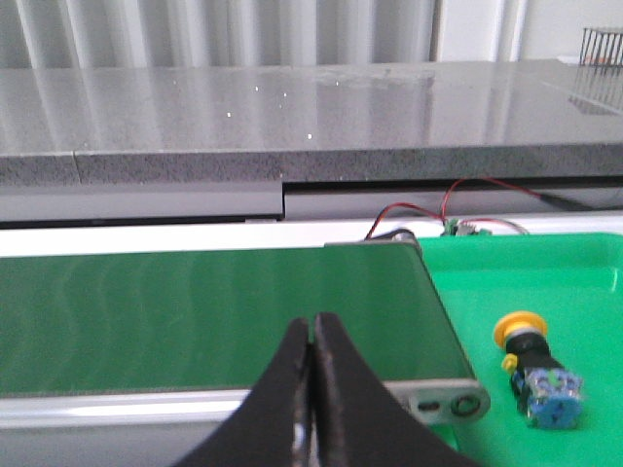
Distance from the jaw tips to the smooth green tray at pixel x=584, y=273 along the approach axis?
A) 66 centimetres B) 134 centimetres C) 274 centimetres D) 32 centimetres
D
Gripper needs to go left or right to reach the smooth green tray at pixel x=584, y=273?
A) left B) right
B
